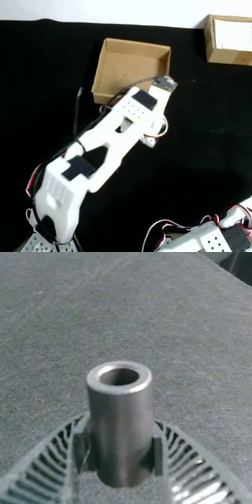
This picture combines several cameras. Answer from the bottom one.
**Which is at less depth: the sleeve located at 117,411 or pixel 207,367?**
The sleeve located at 117,411, it seems.

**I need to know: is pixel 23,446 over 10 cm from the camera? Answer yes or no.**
Yes.

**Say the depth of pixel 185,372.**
I'd estimate 29.9 cm.

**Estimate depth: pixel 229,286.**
It's about 39.8 cm away.

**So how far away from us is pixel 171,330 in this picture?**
Maybe 33.0 cm.

